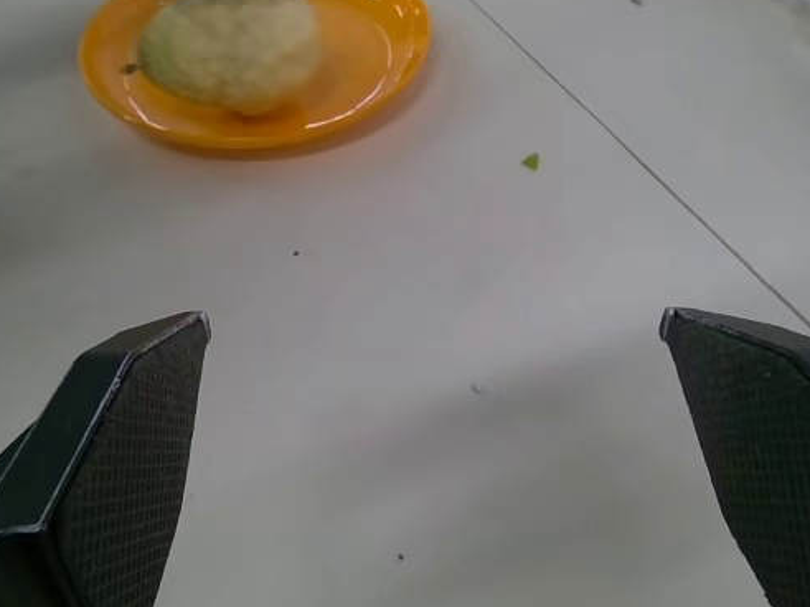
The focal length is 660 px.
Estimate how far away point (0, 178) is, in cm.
32.8
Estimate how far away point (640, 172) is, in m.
0.326
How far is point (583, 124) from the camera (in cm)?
34.9
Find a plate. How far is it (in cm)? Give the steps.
Location: (375, 23)
Edge pixels: (80, 47), (428, 47)
Size in the image = 428 - 80 = 348 px
True size ≈ 19.4 cm
Distance from the camera = focal length × true size / size in the image = 660 × 19.4 / 348 = 36.8 cm
